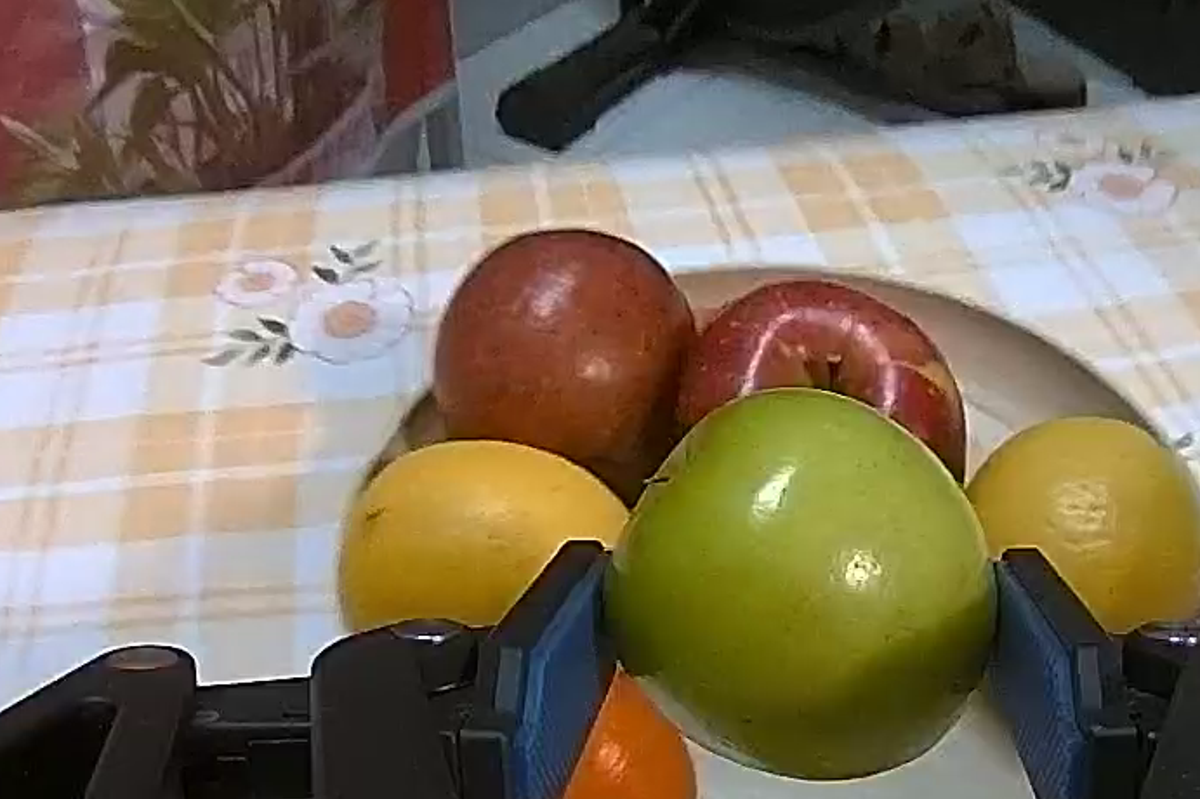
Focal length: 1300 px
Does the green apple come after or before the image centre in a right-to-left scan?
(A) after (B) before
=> B
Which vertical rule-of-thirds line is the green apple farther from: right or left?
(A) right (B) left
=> B
